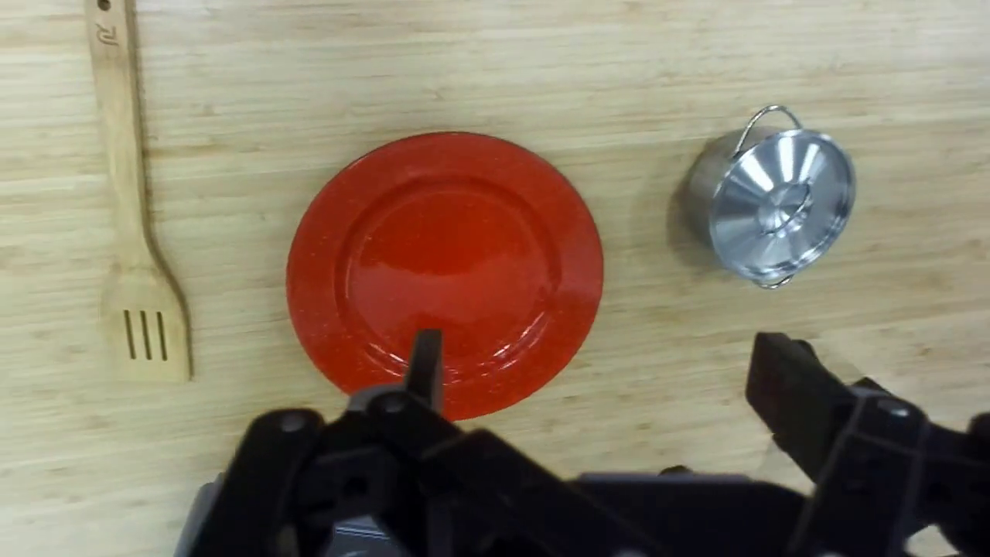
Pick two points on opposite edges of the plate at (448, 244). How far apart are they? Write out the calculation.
Actual size ≈ 25.3 cm
Opposite edges: (296, 234), (596, 309)
Apparent size = √((596 - 296)² + (309 - 234)²) = 309 px
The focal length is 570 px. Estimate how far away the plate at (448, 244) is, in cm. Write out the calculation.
Depth = focal length · actual size / apparent size = 570 · 25.3 / 309 = 46.7 cm
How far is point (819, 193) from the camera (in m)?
0.447
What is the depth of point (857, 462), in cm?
9.2
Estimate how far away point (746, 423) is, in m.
0.608
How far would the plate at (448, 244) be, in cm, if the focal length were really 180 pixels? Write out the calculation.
Depth = focal length · actual size / apparent size = 180 · 25.3 / 309 = 14.7 cm
